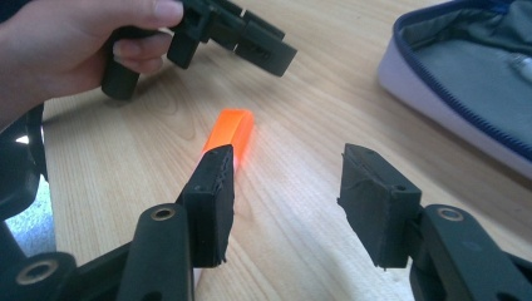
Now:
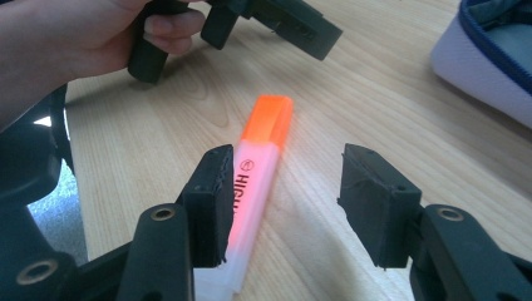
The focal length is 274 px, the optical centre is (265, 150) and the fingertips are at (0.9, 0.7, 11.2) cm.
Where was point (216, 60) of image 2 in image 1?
[187, 77]
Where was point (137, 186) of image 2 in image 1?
[107, 197]
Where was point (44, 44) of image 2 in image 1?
[17, 68]
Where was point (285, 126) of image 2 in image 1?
[245, 137]
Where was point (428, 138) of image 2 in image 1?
[373, 144]
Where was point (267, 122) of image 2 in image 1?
[229, 134]
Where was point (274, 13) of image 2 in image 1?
[230, 36]
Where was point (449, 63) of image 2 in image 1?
[391, 77]
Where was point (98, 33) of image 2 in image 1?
[69, 57]
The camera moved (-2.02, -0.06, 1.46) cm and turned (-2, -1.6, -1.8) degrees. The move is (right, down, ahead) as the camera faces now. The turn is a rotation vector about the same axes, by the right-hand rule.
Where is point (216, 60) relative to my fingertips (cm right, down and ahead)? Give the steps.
In image 1: (187, 77)
Lens distortion: small
With the camera's turn undone = (187, 77) rotated by (2, 1.6, 1.8) degrees = (197, 65)
Parallax in x = 197 − 216 = -19 px
Pixels from centre = 197 − 265 = -68 px
Depth = (focal length × move right − pixels from centre × move ahead) / parallax = (274 × (-2.02) − (-68) × 1.46) / (-19) = (-553.48 − (-99.28)) / (-19) = -454.2 / (-19) = 23.9 cm
Right of the camera = (x − centre x) × depth / focal length = (216 − 265) × 23.9 / 274 = -4.3 cm
Down from the camera = (y − centre y) × depth / focal length = (60 − 150) × 23.9 / 274 = -7.9 cm
From the fingertips = (right, down, depth) − fingertips = (-4.3, -7.9, 23.9) − (0.9, 0.7, 11.2) = (-5.2, -8.6, 12.7) cm
Between the fingers? no
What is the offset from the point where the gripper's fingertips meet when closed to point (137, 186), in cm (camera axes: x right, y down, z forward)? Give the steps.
In image 1: (107, 197)
Lens distortion: small
With the camera's turn undone = (107, 197) rotated by (2, 1.6, 1.8) degrees = (117, 182)
Parallax in x = 117 − 137 = -20 px
Pixels from centre = 117 − 265 = -148 px
Depth = (focal length × move right − pixels from centre × move ahead) / parallax = (274 × (-2.02) − (-148) × 1.46) / (-20) = (-553.48 − (-216.08)) / (-20) = -337.4 / (-20) = 16.9 cm
Right of the camera = (x − centre x) × depth / focal length = (137 − 265) × 16.9 / 274 = -7.9 cm
Down from the camera = (y − centre y) × depth / focal length = (186 − 150) × 16.9 / 274 = 2.2 cm
From the fingertips = (right, down, depth) − fingertips = (-7.9, 2.2, 16.9) − (0.9, 0.7, 11.2) = (-8.8, 1.5, 5.7) cm
Between the fingers? no
